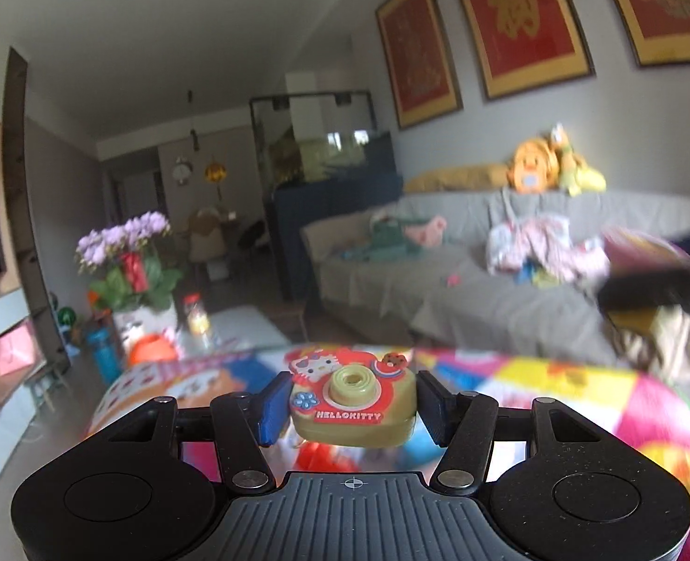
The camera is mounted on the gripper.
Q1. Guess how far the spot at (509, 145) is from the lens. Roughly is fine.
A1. 1.6 m

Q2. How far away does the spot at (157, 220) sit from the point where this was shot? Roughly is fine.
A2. 1.1 m

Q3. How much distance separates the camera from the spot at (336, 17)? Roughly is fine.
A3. 2.2 m

